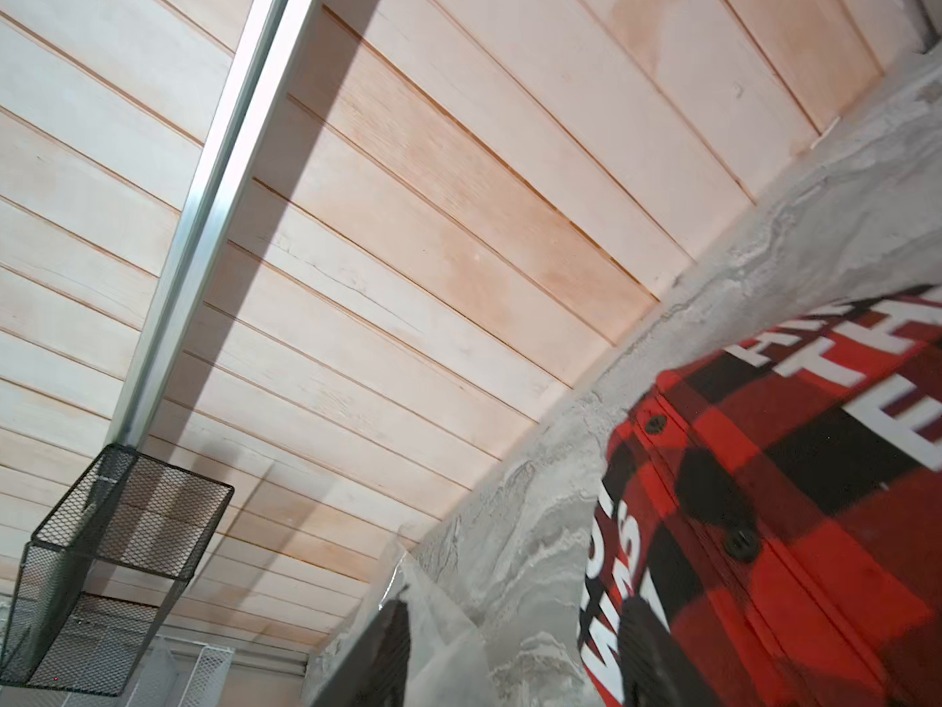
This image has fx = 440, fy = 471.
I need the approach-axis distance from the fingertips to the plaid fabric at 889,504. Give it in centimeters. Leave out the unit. 5.6
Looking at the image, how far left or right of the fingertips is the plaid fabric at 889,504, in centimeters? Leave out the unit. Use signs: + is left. -12.7
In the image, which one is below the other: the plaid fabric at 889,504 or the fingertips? the fingertips
